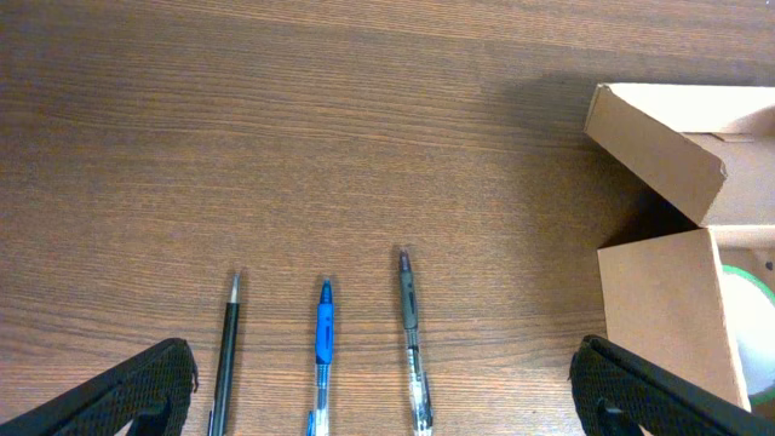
### To center the black pen at (219, 413) on the gripper's axis, what sideways and vertical motion is required, in centimeters?
left 11.3 cm, down 16.0 cm

### Relative to the gripper's current aim, how far over and up or down is the grey pen at (418, 377), in centimeters?
right 2.1 cm, down 15.1 cm

### In a straight line, how far is the blue pen at (323, 337) from the fingertips, in centimeters?
19.0 cm

### How much does the wrist need to advance for the fingertips to be even with the black pen at (219, 413), in centimeters?
10.6 cm

### how far is the grey pen at (418, 377) in front of gripper along the direction its pointing
Give it in centimeters.
13.0 cm

